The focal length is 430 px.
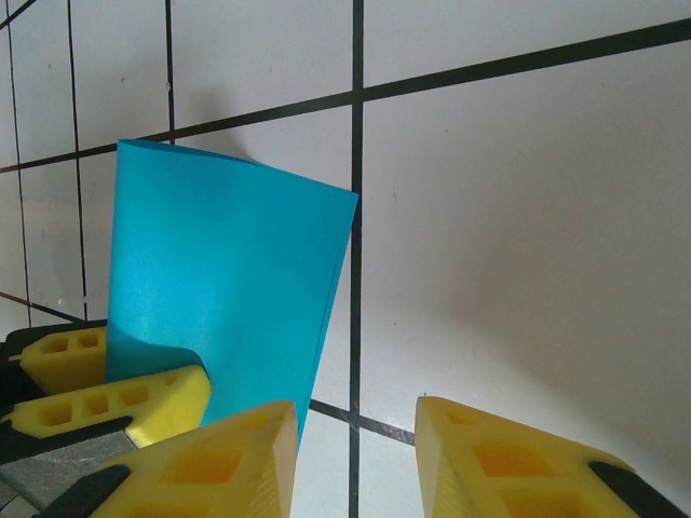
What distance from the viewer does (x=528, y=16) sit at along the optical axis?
0.097 meters

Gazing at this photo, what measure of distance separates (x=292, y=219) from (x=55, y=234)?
21.7 cm

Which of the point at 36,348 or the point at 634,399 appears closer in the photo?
the point at 634,399

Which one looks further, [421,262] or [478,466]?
[421,262]

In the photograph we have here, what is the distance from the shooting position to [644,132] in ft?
0.282

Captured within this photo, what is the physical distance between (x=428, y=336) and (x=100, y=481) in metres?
0.083

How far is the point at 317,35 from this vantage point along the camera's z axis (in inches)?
5.27

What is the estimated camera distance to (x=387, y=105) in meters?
0.121

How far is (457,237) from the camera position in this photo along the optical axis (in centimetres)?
11.2

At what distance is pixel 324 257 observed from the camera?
137mm

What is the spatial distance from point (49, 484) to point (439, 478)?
0.127 metres

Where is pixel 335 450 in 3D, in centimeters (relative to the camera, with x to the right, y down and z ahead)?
(-0.3, 6.3, 14.3)

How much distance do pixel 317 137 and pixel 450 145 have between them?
0.046 metres

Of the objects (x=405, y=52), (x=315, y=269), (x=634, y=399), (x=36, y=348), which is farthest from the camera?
(x=36, y=348)

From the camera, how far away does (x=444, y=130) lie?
11.2 cm

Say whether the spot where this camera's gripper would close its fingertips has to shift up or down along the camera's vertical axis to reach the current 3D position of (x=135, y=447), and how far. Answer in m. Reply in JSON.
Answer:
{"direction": "down", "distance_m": 0.027}

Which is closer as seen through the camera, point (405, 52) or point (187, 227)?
point (405, 52)

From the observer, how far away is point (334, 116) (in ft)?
0.435

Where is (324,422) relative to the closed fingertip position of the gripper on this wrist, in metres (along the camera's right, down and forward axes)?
(-0.009, 0.020, 0.052)

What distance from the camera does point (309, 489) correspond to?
152 mm

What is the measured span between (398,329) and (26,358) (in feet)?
0.468

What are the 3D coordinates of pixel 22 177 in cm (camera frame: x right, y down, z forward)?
(-23.3, -6.2, 30.4)

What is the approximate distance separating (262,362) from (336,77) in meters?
0.100

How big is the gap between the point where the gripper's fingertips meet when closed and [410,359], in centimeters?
3.5

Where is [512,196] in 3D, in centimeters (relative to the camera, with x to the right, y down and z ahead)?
(4.0, -1.6, 10.2)

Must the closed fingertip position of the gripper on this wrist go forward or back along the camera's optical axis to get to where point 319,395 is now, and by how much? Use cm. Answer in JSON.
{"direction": "forward", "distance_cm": 5.2}

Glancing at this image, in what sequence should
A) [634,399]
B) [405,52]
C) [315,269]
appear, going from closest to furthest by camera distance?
[634,399], [405,52], [315,269]
